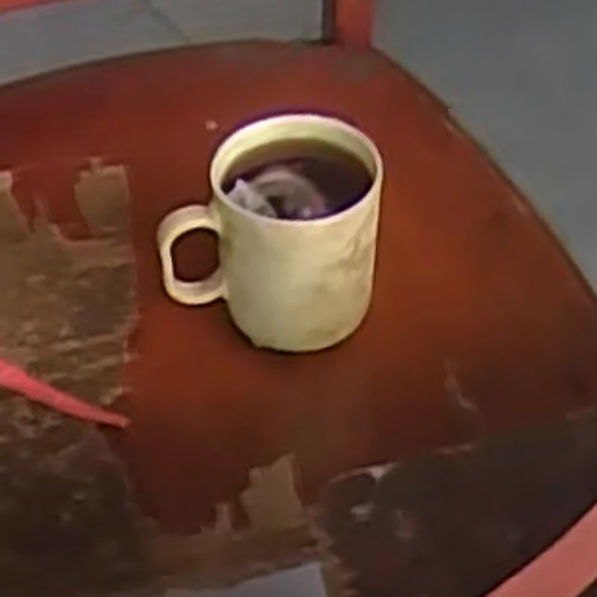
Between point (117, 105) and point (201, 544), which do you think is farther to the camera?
point (117, 105)

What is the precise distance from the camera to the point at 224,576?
55.5 cm

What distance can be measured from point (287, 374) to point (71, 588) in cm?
16.8

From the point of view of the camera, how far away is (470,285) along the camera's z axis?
67.7 centimetres

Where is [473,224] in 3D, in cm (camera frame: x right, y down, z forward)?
(9.8, -4.1, 66.8)

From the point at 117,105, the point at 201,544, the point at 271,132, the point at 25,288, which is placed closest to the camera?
the point at 201,544

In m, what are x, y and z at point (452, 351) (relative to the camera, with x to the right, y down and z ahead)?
(0.089, 0.031, 0.683)

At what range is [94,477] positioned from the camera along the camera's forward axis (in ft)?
1.90

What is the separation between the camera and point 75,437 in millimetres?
597

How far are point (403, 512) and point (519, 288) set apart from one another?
0.34 m

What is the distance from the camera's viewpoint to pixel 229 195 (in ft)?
1.91

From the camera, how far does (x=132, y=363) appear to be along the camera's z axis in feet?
2.10

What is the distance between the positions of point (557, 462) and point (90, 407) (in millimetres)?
306

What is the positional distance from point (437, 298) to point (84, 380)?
0.670 ft

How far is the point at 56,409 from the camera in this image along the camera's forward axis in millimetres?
615

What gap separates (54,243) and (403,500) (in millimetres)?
391

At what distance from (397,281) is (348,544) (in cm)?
30.7

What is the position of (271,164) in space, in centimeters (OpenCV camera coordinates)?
(-1.4, -6.9, 62.4)

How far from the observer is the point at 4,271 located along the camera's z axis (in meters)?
0.69

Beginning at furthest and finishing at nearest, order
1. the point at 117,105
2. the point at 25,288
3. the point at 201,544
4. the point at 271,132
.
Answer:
the point at 117,105 > the point at 25,288 > the point at 271,132 > the point at 201,544

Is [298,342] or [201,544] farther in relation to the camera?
[298,342]

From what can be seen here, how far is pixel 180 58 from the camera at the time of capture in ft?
2.77
